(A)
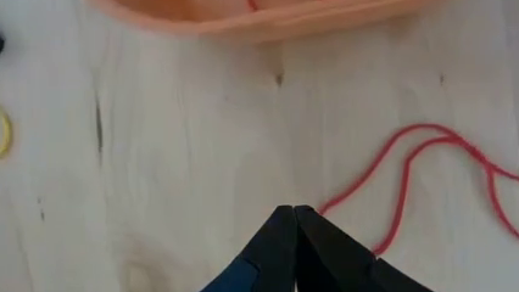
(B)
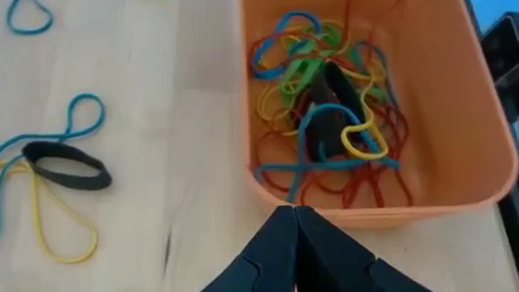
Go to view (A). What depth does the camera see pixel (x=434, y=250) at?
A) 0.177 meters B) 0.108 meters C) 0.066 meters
A

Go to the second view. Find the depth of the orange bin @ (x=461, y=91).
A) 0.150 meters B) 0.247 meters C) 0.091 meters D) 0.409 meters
B

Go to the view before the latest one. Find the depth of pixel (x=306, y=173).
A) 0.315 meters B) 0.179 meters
B

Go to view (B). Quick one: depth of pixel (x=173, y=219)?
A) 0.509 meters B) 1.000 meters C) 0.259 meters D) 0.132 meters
C

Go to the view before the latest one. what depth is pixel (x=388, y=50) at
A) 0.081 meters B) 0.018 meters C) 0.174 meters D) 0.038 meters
C

